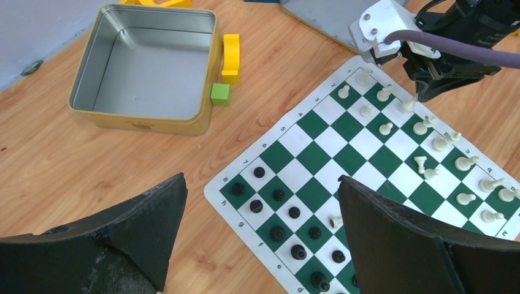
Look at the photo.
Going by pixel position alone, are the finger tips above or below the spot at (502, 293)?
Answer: above
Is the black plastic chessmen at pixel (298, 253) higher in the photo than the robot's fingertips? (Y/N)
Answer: N
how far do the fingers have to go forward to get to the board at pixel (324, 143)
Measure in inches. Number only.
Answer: 7
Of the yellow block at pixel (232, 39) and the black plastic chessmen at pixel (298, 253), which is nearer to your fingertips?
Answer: black plastic chessmen
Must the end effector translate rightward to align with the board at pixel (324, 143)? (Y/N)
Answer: Y
